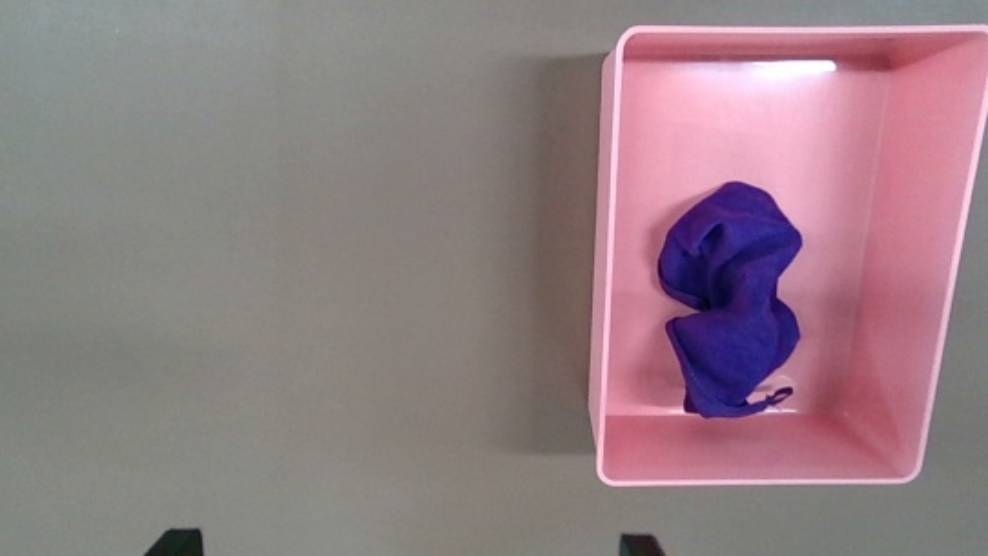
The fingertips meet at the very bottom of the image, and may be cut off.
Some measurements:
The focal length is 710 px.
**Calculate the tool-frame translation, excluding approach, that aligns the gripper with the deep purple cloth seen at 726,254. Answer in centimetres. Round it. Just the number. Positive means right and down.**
+21, -5

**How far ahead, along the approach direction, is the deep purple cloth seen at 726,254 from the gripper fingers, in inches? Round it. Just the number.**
15

